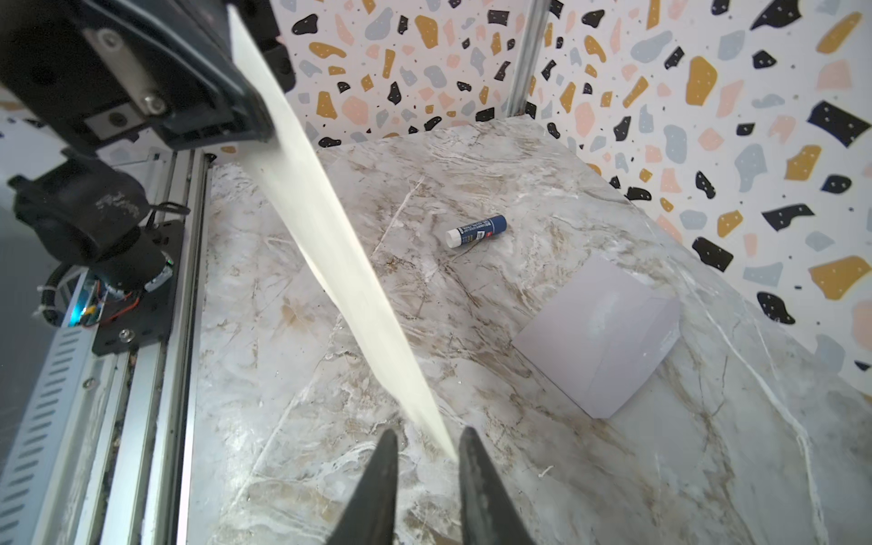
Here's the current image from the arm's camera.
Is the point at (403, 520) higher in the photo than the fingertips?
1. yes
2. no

2. no

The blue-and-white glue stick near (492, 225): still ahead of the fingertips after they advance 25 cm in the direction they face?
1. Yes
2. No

1. Yes

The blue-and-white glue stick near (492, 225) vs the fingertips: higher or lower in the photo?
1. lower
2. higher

2. higher

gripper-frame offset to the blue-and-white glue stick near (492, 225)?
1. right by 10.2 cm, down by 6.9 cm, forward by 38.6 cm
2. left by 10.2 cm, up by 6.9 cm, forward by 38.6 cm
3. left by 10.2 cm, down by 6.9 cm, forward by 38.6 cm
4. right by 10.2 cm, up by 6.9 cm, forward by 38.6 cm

1. right by 10.2 cm, down by 6.9 cm, forward by 38.6 cm

